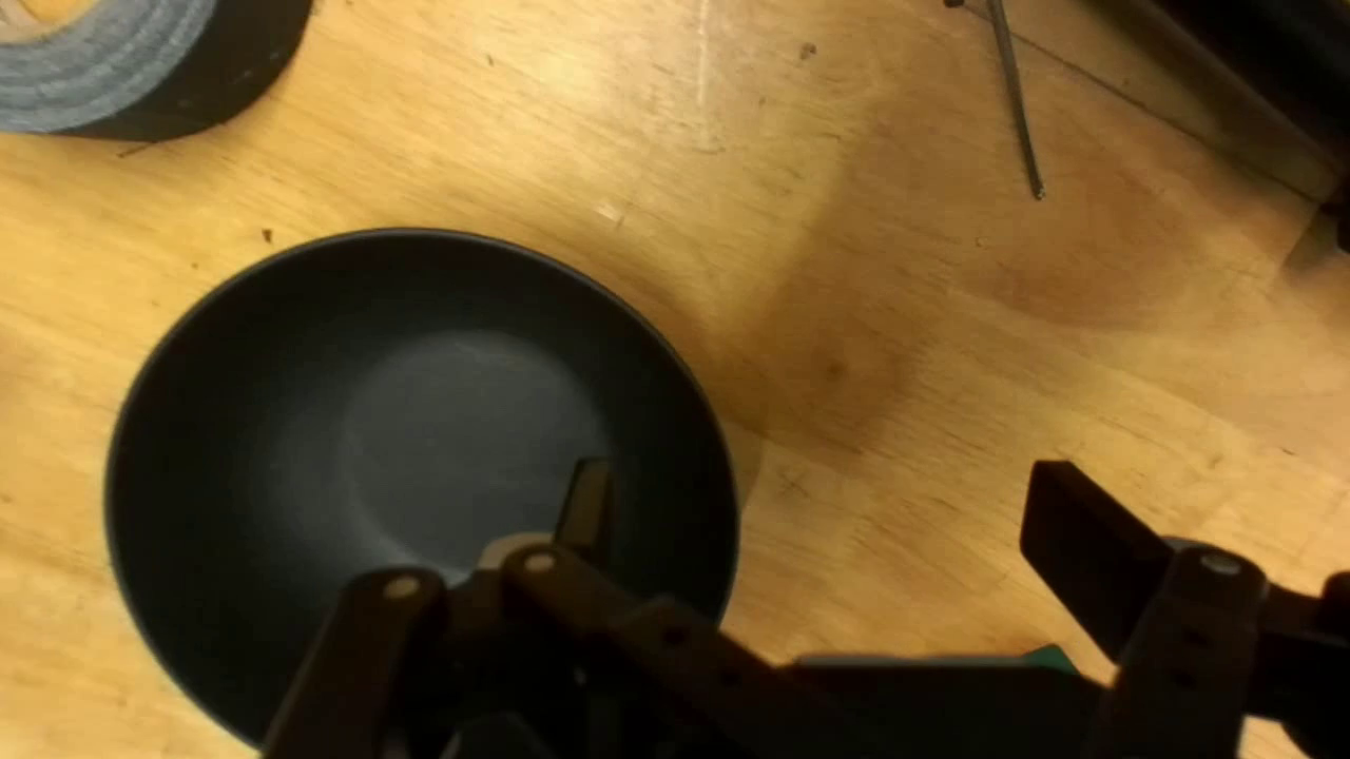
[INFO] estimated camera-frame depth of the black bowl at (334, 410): 261 millimetres.
